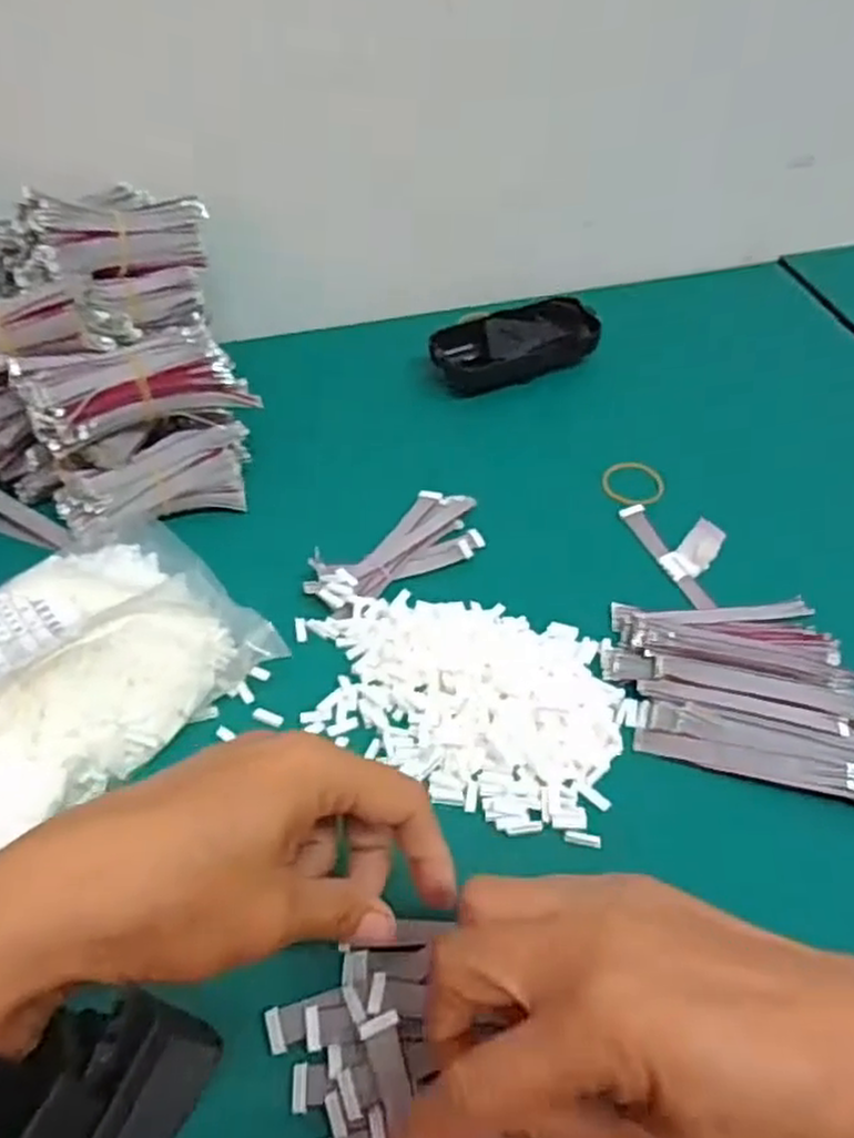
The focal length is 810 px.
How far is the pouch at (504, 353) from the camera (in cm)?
53.8
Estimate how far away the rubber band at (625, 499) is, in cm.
46.2
